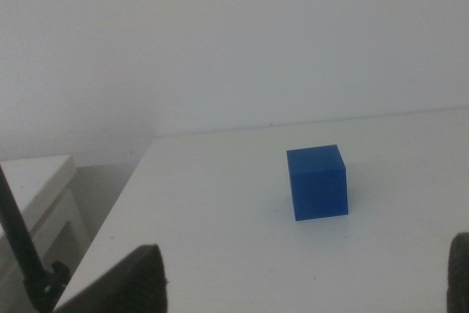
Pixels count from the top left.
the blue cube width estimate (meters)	0.051
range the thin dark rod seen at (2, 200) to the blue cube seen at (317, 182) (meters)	0.274
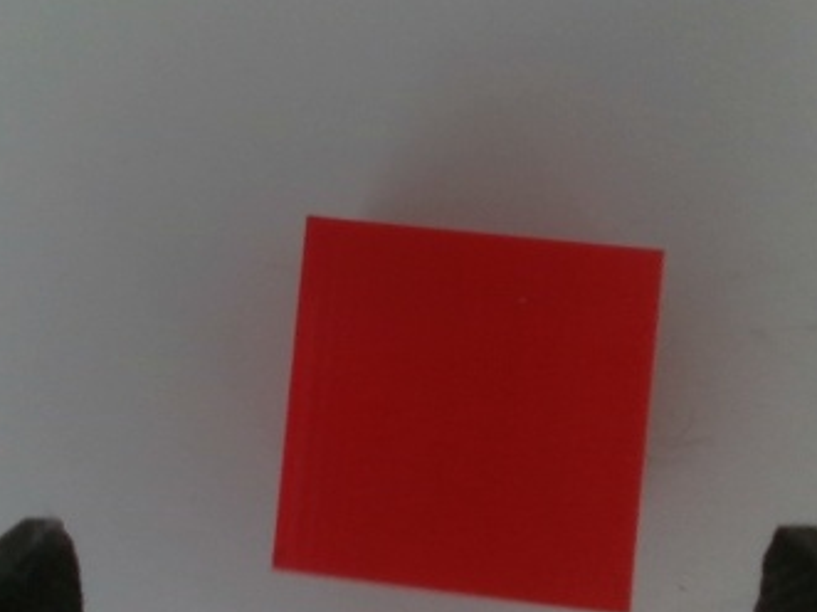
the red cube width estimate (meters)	0.050
